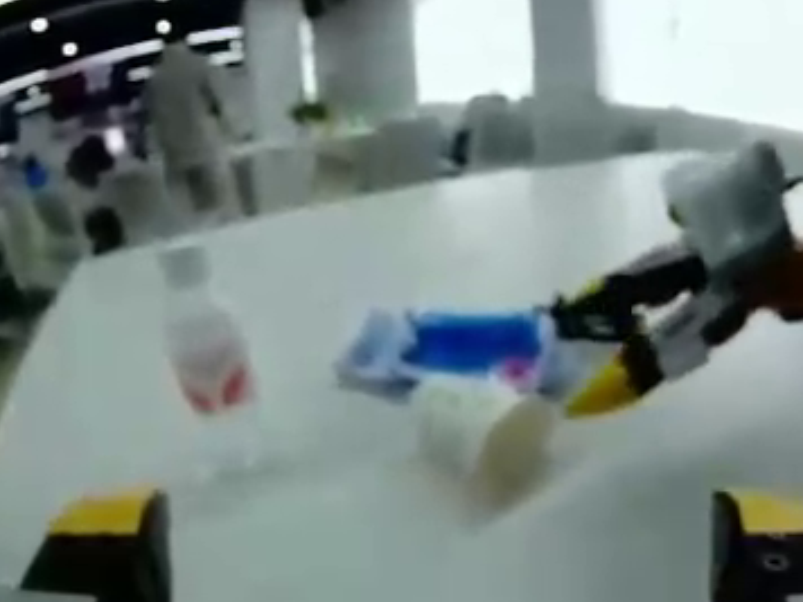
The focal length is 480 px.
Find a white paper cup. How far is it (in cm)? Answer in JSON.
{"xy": [483, 429], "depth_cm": 28.6}
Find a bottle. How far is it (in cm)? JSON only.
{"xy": [206, 346], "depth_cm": 28.6}
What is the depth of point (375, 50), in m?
5.130
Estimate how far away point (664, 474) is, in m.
0.302
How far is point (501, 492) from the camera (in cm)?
30.5
